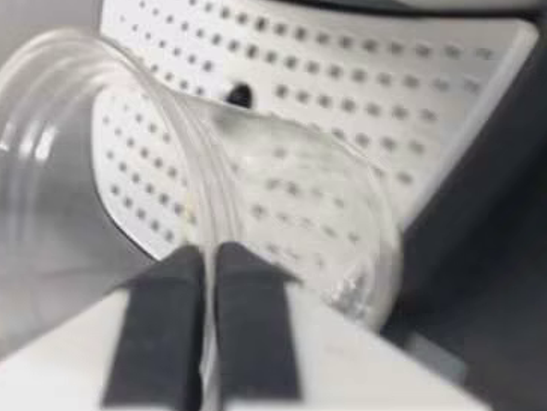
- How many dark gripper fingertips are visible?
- There are two dark gripper fingertips.
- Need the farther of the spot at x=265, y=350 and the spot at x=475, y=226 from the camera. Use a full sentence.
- From the camera's viewpoint, the farther of the spot at x=265, y=350 and the spot at x=475, y=226 is the spot at x=475, y=226.
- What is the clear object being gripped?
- A plastic cup
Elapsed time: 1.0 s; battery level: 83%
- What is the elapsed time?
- 1.0 s
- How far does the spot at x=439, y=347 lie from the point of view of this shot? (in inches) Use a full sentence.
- The camera is separated from the spot at x=439, y=347 by 10.8 inches.
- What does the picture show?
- A gripper with dark fingertips holds a clear plastic cup in front of a pale surface full of small holes.
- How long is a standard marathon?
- About 42.2 kilometres
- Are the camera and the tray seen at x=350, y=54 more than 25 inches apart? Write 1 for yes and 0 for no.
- 0
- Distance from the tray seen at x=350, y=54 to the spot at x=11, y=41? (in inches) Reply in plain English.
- Straight-line distance, the spot at x=11, y=41 to the tray seen at x=350, y=54: 9.5 inches.
